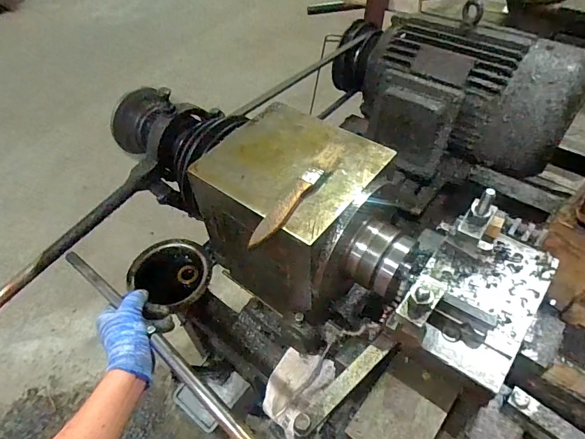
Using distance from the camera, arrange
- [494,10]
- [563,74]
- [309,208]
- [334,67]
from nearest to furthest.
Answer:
[309,208], [563,74], [334,67], [494,10]

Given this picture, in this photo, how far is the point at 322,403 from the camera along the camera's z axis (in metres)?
0.389

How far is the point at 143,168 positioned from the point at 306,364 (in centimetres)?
35.8

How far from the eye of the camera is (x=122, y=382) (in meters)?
0.420

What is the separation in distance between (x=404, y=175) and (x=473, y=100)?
15.1 centimetres

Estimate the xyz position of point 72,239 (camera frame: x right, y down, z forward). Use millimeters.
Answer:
(-281, 25, 499)

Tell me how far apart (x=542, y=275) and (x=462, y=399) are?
0.159 m

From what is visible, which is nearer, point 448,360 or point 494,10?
point 448,360

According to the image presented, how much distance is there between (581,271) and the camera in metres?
0.556

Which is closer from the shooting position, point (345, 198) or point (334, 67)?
point (345, 198)

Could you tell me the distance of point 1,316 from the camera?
1.345 meters

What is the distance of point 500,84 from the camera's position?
569 millimetres

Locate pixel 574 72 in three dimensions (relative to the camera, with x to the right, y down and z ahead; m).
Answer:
(0.365, -0.191, 0.536)

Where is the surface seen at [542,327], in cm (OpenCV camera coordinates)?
(28.2, 12.1, 46.4)

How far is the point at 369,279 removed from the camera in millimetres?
414

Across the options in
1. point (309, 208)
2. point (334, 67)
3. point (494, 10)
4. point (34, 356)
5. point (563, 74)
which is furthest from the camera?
point (34, 356)

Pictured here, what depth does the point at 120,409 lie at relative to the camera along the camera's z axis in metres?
0.412

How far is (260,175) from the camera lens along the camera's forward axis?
1.389 feet

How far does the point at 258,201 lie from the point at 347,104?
647 mm

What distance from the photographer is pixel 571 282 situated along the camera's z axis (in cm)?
57.7

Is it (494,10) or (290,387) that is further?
(494,10)

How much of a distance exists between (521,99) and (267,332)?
49.3 cm

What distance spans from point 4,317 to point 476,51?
5.220 ft
